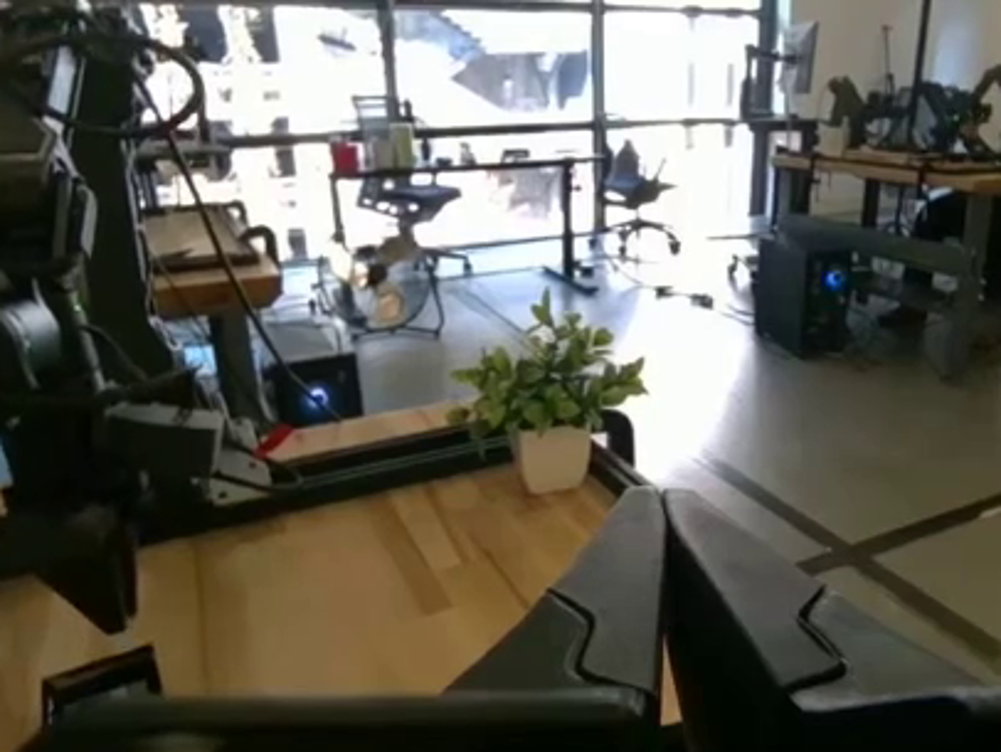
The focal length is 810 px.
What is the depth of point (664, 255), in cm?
536.1
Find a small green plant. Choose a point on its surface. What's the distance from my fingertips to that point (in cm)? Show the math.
Where the fingertips would meet: pixel (678, 530), depth ≈ 10.9 cm
Small green plant: pixel (551, 388), depth ≈ 68.8 cm
Forward = object depth − fingertip depth = 68.8 − 10.9 = 57.9 cm
Right of the fingertips ≈ -5.2 cm
Down from the fingertips ≈ -2.3 cm
Straight-line distance = √(forward² + right² + down²) = √(57.9² + (-5.2)² + (-2.3)²) = 58.2 cm
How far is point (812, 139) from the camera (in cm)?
383.9
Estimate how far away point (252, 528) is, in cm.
69.1
